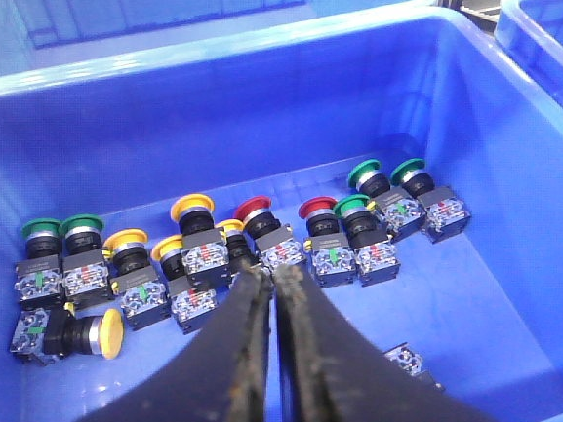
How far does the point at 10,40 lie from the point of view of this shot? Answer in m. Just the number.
0.547
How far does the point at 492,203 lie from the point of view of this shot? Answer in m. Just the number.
0.405
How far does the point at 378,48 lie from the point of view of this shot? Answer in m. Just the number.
0.410
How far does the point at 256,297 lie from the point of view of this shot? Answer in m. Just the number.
0.109
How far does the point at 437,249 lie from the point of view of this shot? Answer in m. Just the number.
0.448
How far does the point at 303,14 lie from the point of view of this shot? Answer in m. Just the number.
0.687
